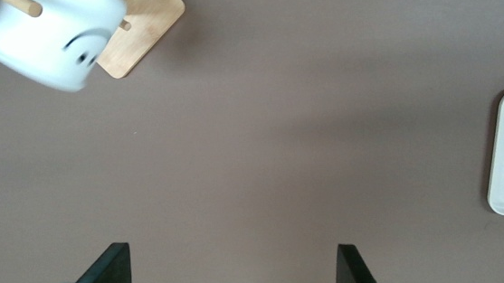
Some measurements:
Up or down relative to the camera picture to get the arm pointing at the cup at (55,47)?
Up
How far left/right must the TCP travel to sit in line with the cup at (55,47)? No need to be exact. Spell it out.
Left one hundred thirty-seven millimetres
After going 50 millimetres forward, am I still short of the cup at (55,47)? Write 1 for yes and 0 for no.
1
